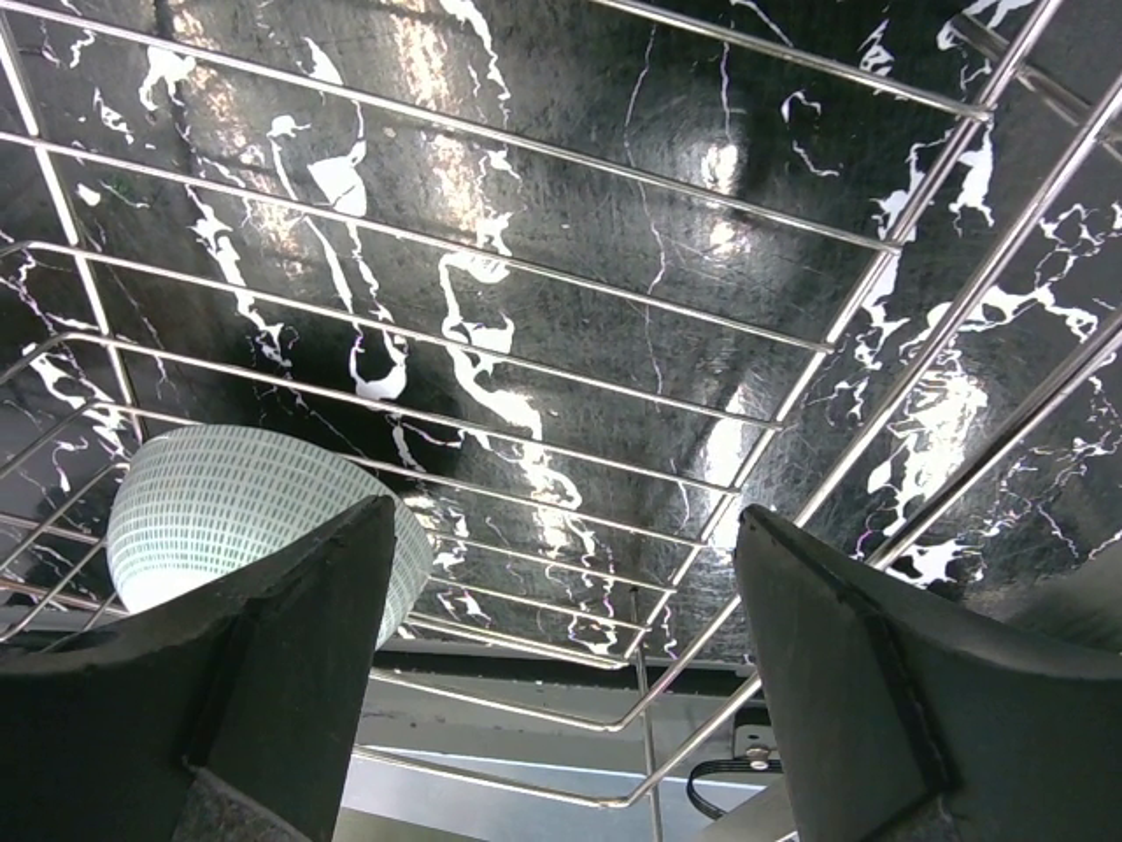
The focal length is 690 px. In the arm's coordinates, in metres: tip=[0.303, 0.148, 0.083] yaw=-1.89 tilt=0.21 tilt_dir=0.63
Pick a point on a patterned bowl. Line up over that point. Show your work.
Patterned bowl: at (213, 499)
Going straight down, the gripper lands at: (604, 321)
Gap right in the image: about -0.111 m
Gap up in the image: about -0.039 m
Image right, in the arm's axes = (cos(yaw), sin(yaw)) = (cos(-1.89), sin(-1.89)) = (-0.314, -0.949)
Image up, in the arm's axes = (-sin(yaw), cos(yaw)) = (0.949, -0.314)
Move = gap right * image right + gap up * image up = -0.111 * (-0.314, -0.949) + (-0.039) * (0.949, -0.314) = (-0.002, 0.118) m
Goal = tip + move = (0.303, 0.148) + (-0.002, 0.118) = (0.301, 0.266) m
Length of the move = sqrt((-0.002)^2 + 0.118^2) = 0.118 m
Lined up before moving (within 0.02 m)? 0.118 >= 0.02, so no
